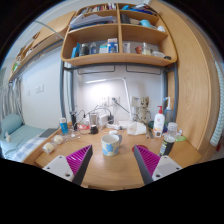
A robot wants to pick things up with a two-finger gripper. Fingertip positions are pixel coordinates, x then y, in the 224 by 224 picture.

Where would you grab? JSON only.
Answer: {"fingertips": [[100, 146], [120, 146]]}

